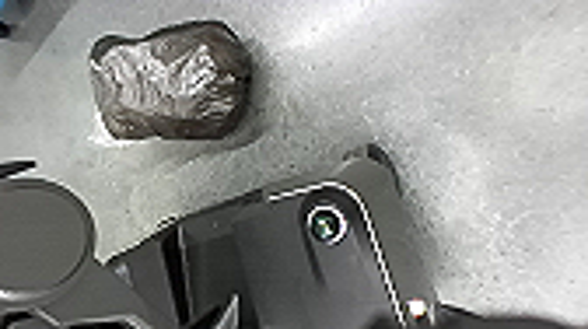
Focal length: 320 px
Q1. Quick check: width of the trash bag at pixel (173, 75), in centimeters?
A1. 23.1 cm

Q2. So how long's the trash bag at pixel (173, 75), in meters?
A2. 0.331 m

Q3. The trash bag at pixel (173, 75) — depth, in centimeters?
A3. 64.7 cm

